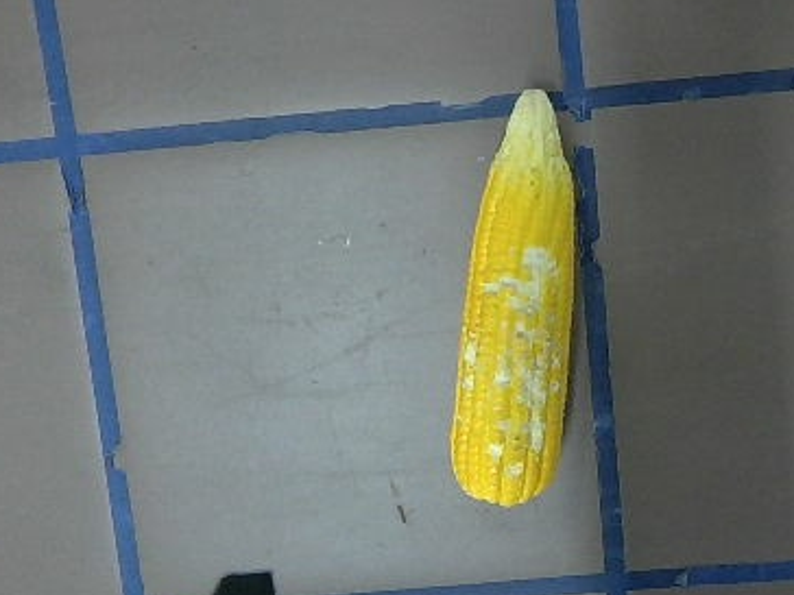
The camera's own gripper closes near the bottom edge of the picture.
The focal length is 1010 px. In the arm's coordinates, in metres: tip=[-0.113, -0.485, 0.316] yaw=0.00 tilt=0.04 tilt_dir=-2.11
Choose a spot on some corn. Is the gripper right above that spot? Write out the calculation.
Corn: at (515, 341)
Where the gripper would land: (540, 271)
Error right in the image ~ -0.011 m
Error up in the image ~ -0.030 m
Image right, in the arm's axes = (cos(yaw), sin(yaw)) = (cos(0.00), sin(0.00)) = (1.000, 0.000)
Image up, in the arm's axes = (-sin(yaw), cos(yaw)) = (0.000, 1.000)
Move = error right * image right + error up * image up = -0.011 * (1.000, 0.000) + (-0.030) * (0.000, 1.000) = (-0.011, -0.030) m
Goal = tip + move = (-0.113, -0.485) + (-0.011, -0.030) = (-0.124, -0.515) m
Distance to move = sqrt((-0.011)**2 + (-0.030)**2) = 0.032 m
Lined up (within 0.02 m)? 0.032 >= 0.02, so no
